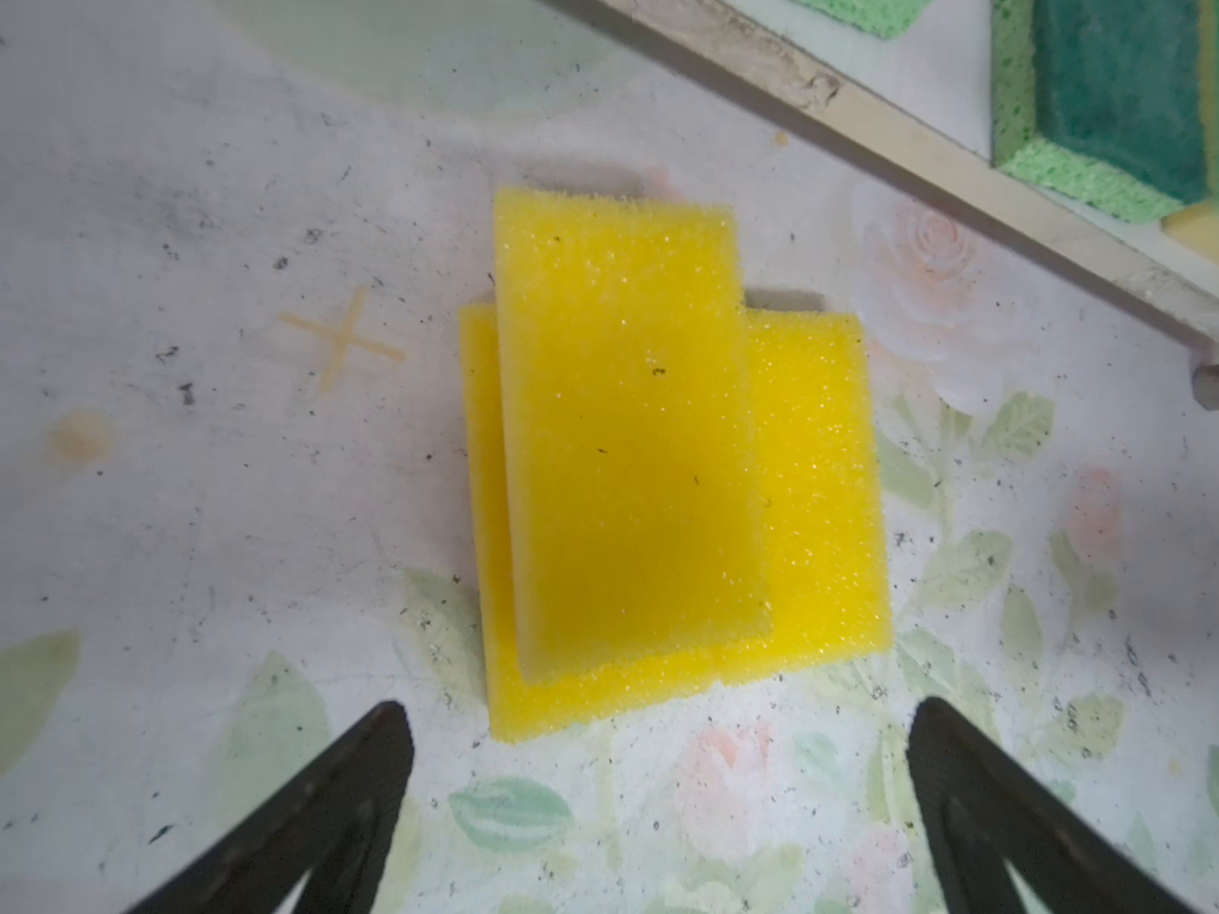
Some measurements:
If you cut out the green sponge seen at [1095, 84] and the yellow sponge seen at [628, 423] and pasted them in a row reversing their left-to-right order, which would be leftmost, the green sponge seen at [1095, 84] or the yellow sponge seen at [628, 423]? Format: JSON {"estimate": "the green sponge"}
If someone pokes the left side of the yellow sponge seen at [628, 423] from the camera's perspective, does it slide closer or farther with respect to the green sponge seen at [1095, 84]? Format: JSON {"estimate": "closer"}
